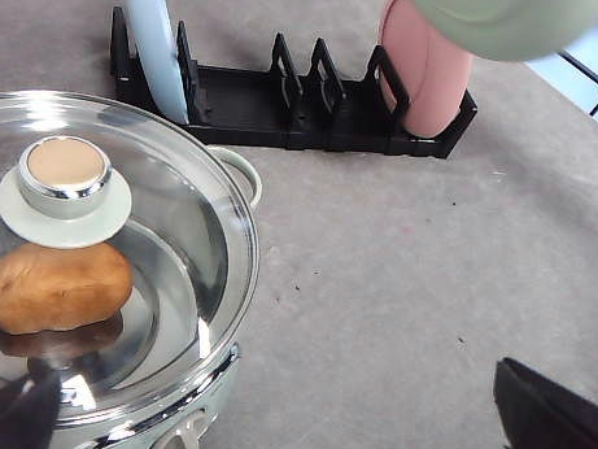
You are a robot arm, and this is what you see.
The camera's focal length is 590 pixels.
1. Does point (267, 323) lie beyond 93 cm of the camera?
No.
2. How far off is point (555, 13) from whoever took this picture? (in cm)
Approximately 37.6 cm.
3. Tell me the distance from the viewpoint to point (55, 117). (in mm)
Approximately 409 mm.
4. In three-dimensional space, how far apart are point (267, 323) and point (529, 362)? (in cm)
Approximately 26.4 cm.
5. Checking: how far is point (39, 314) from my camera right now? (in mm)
Approximately 379 mm.
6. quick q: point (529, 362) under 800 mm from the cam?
Yes.
